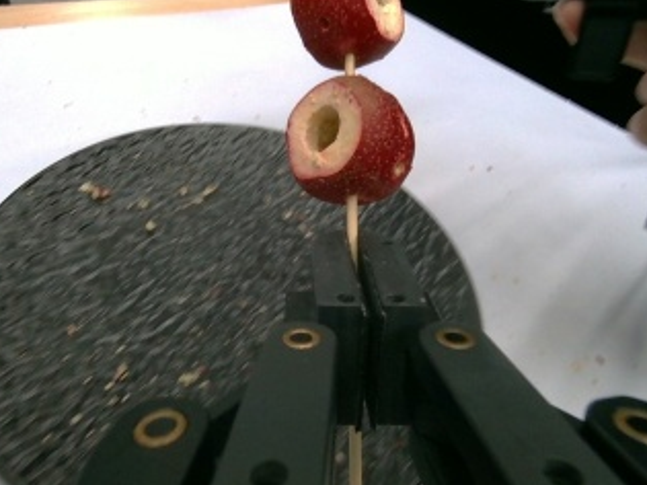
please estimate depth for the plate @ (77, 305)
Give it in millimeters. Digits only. 167
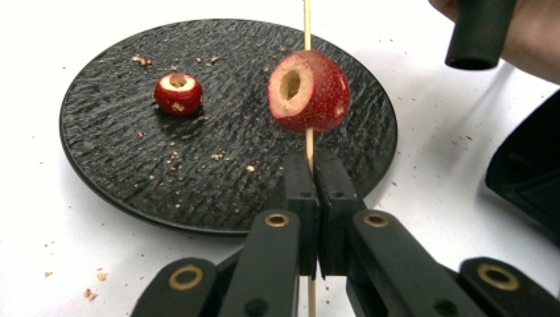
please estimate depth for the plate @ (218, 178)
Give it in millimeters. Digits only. 155
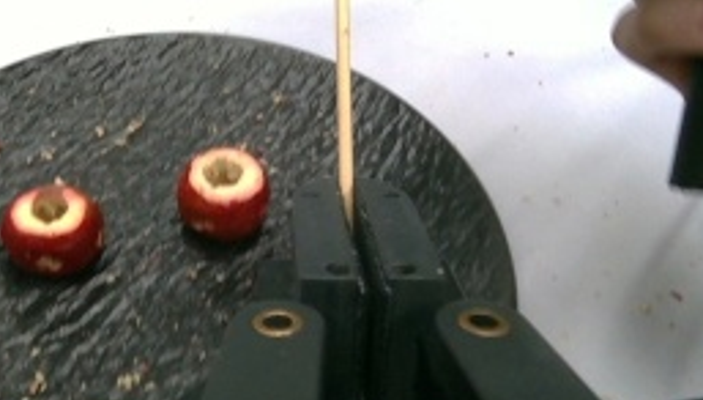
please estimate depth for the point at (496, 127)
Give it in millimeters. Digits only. 281
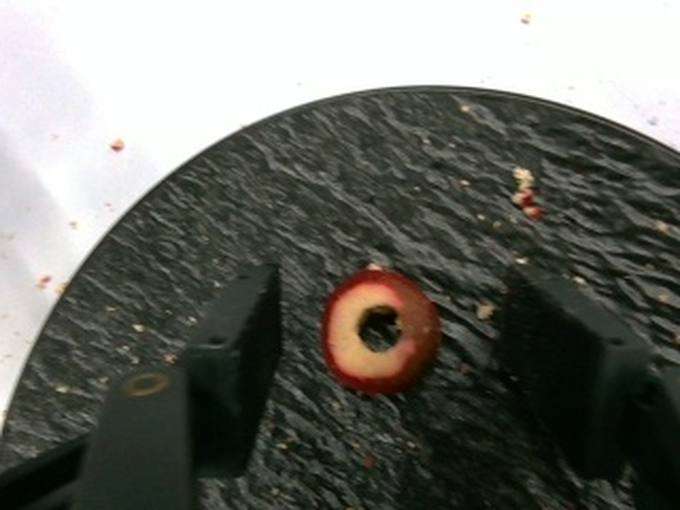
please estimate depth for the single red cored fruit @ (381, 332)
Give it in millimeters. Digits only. 107
